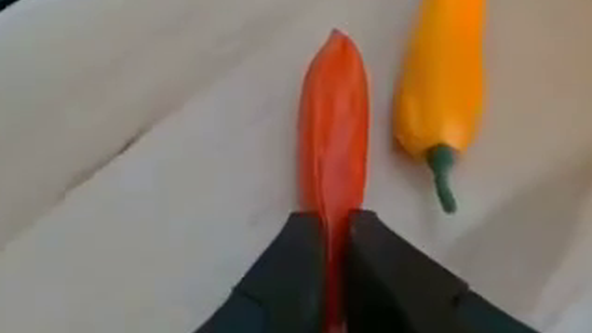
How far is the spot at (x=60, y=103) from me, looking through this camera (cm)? It's about 11.5 centimeters away.
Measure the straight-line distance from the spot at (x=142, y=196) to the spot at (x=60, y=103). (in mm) 26 millimeters
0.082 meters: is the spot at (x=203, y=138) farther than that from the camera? Yep.
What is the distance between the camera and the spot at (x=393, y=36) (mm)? The depth is 124 millimeters.
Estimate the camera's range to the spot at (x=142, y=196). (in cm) Depth: 10.7 centimeters.
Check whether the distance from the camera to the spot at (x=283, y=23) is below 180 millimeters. Yep.
